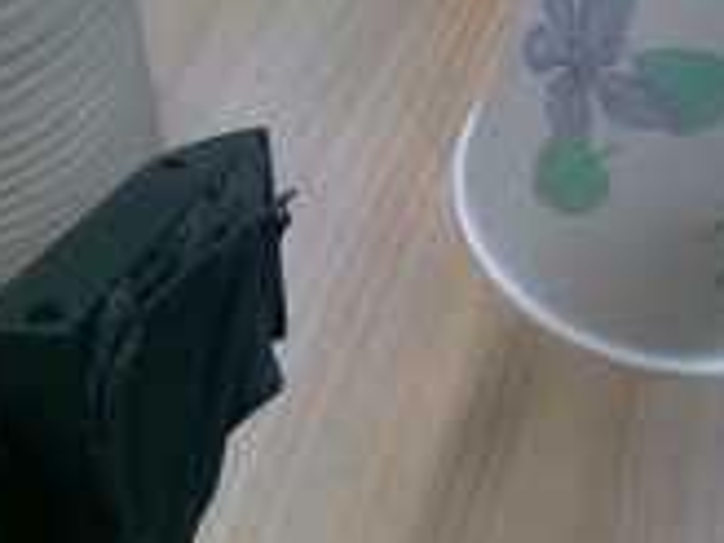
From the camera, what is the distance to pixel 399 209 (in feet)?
0.734

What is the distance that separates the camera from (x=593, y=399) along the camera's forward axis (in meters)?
0.206

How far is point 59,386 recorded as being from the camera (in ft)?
0.219

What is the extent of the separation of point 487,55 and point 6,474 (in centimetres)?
19.8

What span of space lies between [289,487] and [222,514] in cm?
1.3

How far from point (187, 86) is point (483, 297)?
86 millimetres

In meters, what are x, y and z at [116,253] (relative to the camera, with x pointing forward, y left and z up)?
(0.075, 0.017, 0.002)

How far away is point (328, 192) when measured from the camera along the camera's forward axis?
22.4 centimetres

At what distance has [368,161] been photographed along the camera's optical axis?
0.229 meters

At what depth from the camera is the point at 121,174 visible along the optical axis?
20.4cm

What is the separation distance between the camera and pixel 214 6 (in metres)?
0.246

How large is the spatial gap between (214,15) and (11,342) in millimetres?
191

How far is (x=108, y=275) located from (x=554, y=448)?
14.5 cm

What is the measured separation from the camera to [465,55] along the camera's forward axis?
0.246 meters

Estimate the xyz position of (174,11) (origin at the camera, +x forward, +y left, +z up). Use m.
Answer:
(0.244, 0.045, 0.064)

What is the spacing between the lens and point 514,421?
20.3 centimetres

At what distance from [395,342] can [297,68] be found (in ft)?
0.247

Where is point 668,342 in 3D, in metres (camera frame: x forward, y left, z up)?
(0.128, -0.042, -0.010)
